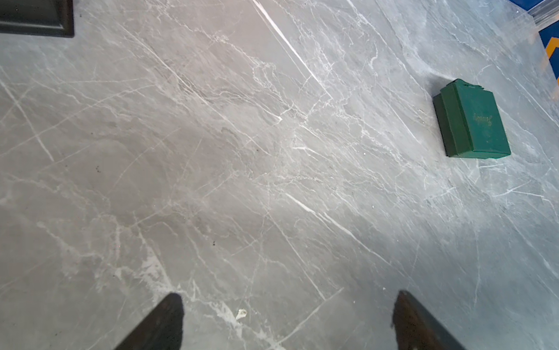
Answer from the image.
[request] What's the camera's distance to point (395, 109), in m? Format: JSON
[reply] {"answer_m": 0.328}
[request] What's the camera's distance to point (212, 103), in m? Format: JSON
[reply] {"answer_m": 0.233}
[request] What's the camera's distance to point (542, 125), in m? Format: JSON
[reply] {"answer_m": 0.483}
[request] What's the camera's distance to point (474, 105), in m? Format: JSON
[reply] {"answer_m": 0.338}
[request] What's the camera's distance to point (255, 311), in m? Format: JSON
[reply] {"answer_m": 0.213}
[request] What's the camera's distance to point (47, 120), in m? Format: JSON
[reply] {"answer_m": 0.184}
